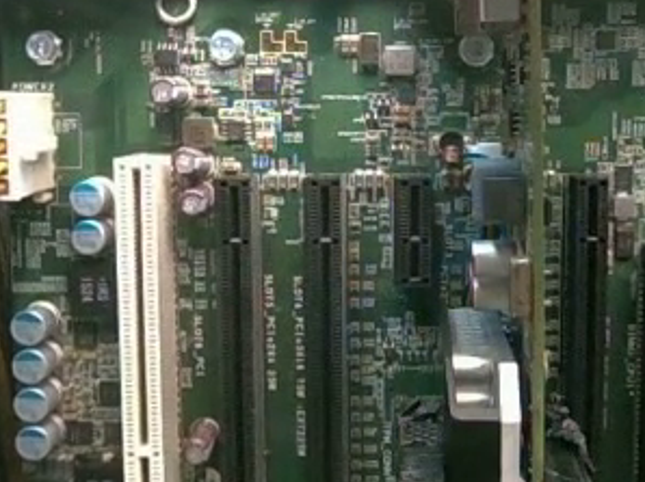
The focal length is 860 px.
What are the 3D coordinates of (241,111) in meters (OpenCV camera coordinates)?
(-0.019, -0.031, 0.203)

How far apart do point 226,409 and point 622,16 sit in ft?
0.439

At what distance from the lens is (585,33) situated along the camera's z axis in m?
0.193

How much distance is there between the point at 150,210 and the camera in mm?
198

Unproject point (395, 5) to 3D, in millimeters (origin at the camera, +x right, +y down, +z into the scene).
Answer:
(17, -55, 196)

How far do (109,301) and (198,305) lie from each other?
2.1 centimetres

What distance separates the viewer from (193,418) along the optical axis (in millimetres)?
214

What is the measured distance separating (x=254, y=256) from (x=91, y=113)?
0.165 ft

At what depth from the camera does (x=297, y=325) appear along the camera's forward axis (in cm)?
21.0

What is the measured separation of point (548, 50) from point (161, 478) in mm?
134

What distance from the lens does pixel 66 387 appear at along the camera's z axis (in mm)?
216

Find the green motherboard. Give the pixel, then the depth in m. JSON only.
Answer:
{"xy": [340, 277], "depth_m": 0.206}

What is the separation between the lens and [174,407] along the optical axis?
0.211 meters

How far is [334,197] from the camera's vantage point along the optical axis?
0.202m

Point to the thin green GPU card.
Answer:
[498,364]

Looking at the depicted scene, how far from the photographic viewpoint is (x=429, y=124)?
20.0 centimetres
